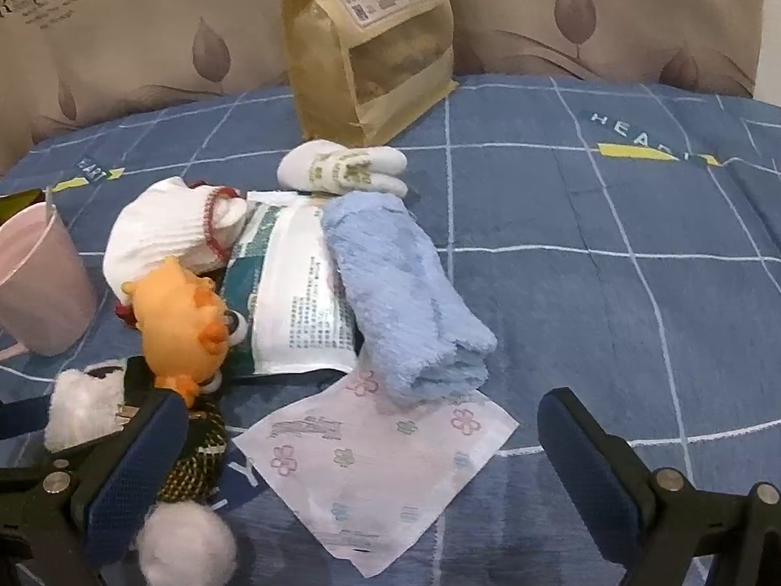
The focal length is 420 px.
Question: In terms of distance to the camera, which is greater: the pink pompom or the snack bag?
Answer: the snack bag

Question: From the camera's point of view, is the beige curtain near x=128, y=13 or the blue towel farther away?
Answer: the beige curtain

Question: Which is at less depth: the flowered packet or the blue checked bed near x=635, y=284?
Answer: the flowered packet

